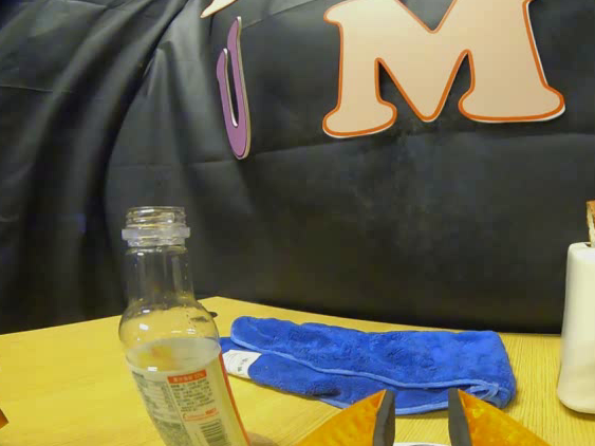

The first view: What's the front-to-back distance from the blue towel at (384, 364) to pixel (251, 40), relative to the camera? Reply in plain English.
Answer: My estimate is 38.6 centimeters.
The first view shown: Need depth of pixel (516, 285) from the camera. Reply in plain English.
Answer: Close to 39.4 centimeters.
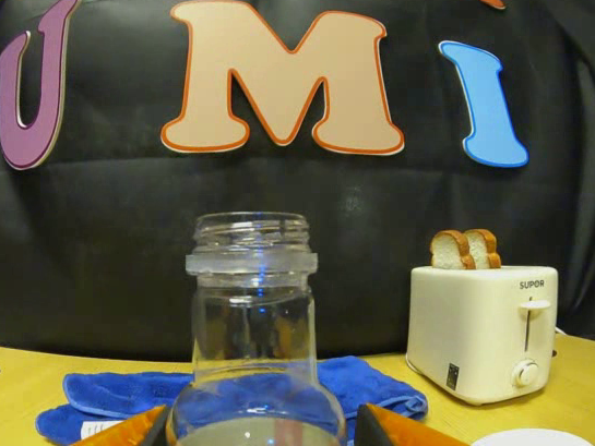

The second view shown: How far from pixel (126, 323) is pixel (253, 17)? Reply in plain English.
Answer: I'd say 58.4 centimeters.
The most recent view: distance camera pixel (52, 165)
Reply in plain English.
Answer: The camera is 42.5 centimeters from pixel (52, 165).
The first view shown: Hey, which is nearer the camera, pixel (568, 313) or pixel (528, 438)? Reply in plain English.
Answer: It looks like pixel (528, 438) is nearer.
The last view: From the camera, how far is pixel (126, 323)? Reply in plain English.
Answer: It's 45.7 centimeters away.
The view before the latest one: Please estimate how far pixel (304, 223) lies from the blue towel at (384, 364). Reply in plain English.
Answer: ~34.8 centimeters
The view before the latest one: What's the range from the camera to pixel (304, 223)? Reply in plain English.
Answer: 61.7 centimeters.
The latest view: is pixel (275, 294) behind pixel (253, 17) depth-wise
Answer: no
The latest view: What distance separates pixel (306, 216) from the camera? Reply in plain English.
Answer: Looks like 47.2 centimeters.
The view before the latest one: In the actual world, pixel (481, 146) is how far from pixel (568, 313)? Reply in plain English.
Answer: My estimate is 29.3 centimeters.
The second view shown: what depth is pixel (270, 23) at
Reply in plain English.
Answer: Depth: 48.5 centimeters.
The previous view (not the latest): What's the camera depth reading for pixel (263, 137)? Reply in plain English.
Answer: Roughly 65.6 centimeters.
